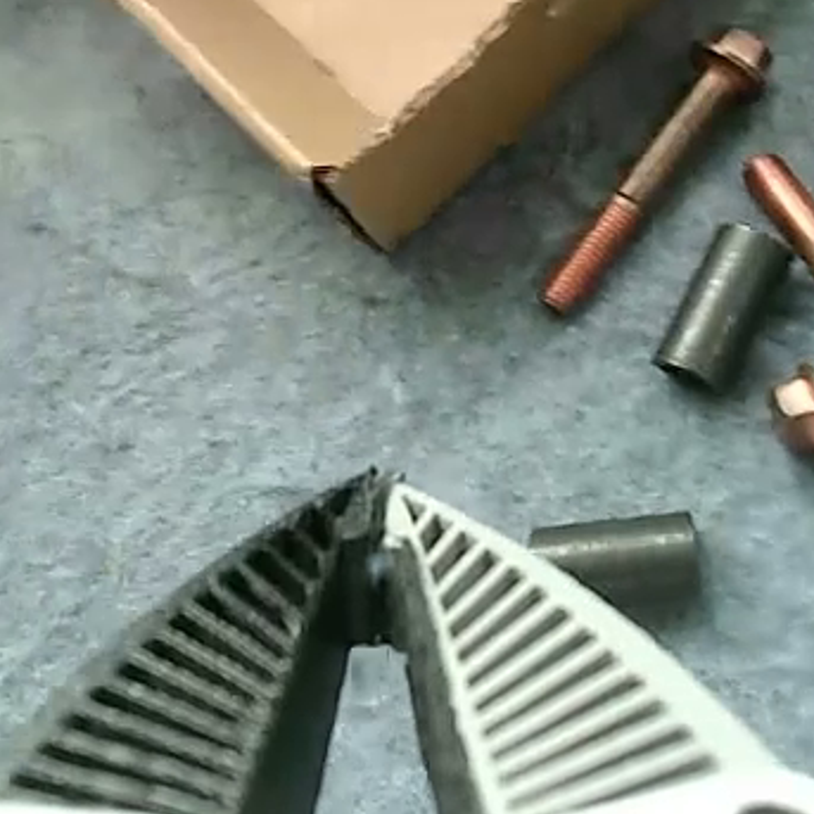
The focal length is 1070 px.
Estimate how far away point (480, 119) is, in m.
0.242
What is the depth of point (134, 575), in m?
0.256
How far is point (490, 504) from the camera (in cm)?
24.0
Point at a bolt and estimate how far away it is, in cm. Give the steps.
Position in the image: (729, 60)
Endpoints: (543, 290), (754, 37)
Size in the image = √((754 − 543)² + (290 − 37)²) = 329 px
Physical size ≈ 7.3 cm
Depth = focal length × physical size / size in the image = 1070 × 7.3 / 329 = 23.7 cm
